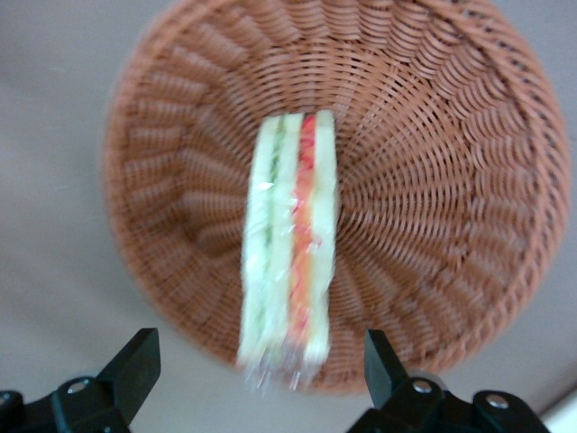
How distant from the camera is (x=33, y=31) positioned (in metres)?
0.26

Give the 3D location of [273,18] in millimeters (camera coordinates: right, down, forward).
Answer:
(-10, -122, 209)

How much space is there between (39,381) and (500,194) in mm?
517

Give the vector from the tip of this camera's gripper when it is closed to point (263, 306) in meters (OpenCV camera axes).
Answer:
(-0.002, -0.008, 0.020)

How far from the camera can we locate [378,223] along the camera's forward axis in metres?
0.27

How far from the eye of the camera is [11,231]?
0.34 m

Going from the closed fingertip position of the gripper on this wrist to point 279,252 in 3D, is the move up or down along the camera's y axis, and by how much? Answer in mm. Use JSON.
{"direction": "up", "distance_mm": 35}

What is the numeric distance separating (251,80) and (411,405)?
21.7 cm

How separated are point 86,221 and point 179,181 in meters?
0.11

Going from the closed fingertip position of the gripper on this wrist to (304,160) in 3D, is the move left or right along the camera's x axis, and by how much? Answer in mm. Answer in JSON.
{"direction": "right", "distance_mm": 20}

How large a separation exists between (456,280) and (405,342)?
0.06 meters

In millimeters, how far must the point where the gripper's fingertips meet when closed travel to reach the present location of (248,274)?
40

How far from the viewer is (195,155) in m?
0.27

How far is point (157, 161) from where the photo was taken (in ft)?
0.85

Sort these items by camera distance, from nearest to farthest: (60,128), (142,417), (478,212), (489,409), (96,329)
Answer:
(489,409) → (478,212) → (60,128) → (96,329) → (142,417)

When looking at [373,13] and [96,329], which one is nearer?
[373,13]

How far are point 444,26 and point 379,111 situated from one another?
0.06 metres

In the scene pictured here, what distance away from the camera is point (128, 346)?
5.05 inches

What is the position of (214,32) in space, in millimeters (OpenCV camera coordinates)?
(-46, -114, 209)

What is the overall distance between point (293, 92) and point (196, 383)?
31.1cm

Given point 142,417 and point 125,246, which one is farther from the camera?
point 142,417

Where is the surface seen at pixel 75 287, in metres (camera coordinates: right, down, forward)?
(-0.218, 0.067, 0.351)

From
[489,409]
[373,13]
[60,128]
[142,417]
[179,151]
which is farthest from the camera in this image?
[142,417]

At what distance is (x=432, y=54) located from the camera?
0.672ft

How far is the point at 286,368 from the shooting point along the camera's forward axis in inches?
7.18

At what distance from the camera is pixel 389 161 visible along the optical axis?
24.8 centimetres

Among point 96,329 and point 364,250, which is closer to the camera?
point 364,250
